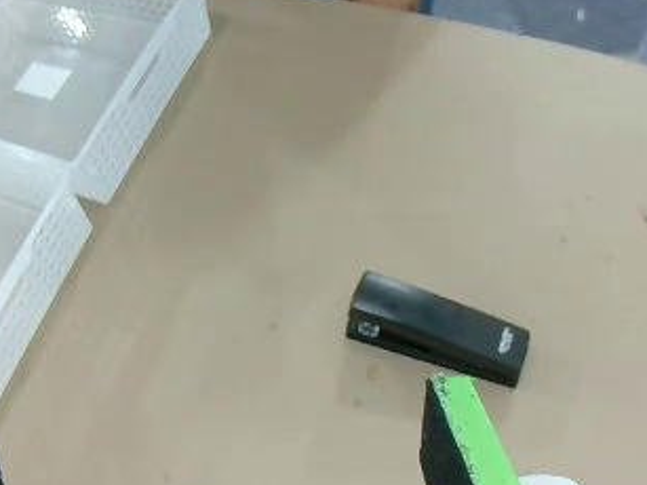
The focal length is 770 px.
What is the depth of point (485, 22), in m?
1.770
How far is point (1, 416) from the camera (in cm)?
52.8
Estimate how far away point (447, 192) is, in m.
0.548
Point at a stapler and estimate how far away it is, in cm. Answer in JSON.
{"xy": [441, 327], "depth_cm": 45.4}
